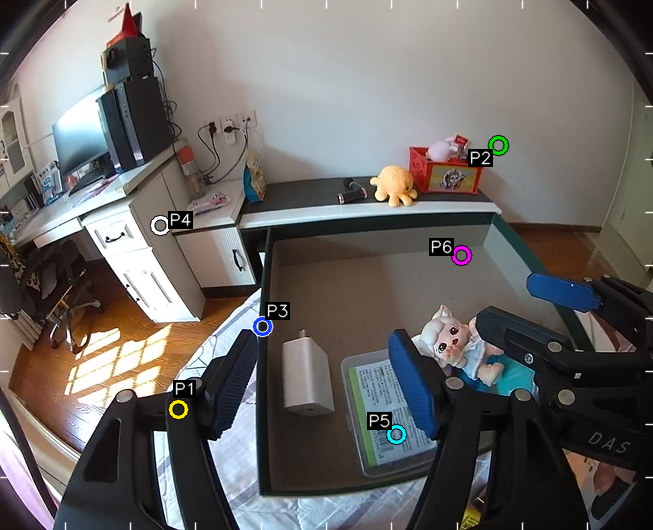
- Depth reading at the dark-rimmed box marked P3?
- 0.173 meters
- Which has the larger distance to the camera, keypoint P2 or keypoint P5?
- keypoint P2
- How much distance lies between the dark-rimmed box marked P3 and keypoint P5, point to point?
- 0.117 meters
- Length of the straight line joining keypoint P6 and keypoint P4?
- 0.972 meters
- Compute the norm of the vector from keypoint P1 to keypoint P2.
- 1.632 meters
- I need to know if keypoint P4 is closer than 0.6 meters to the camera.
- no
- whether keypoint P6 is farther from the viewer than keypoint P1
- yes
